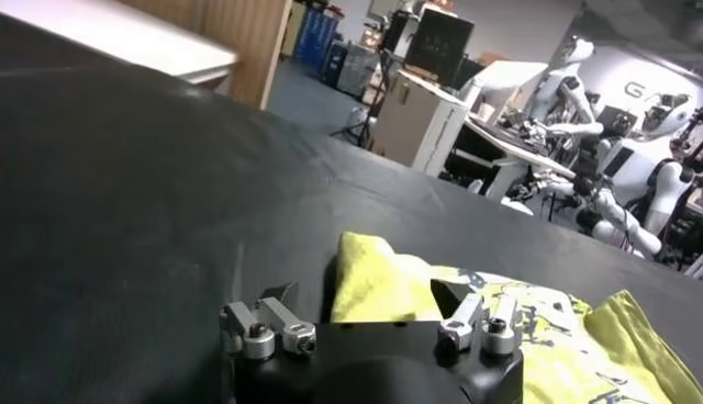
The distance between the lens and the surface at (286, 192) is 14.9 inches.
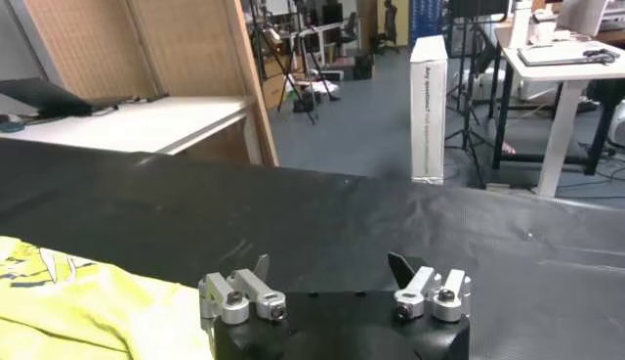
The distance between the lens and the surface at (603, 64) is 40.1 inches.
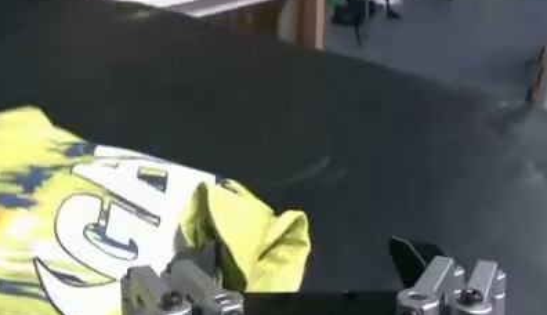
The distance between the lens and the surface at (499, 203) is 12.2 inches.
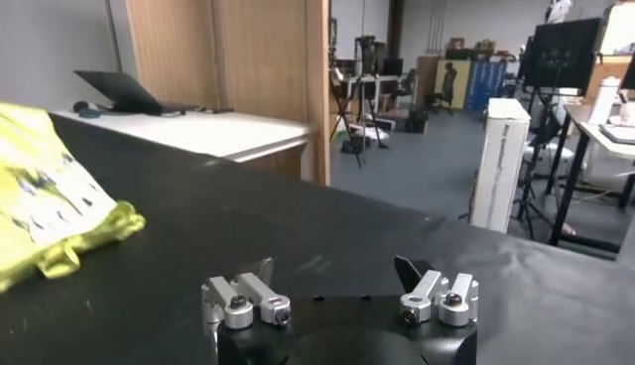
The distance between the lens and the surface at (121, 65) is 130.1 inches.
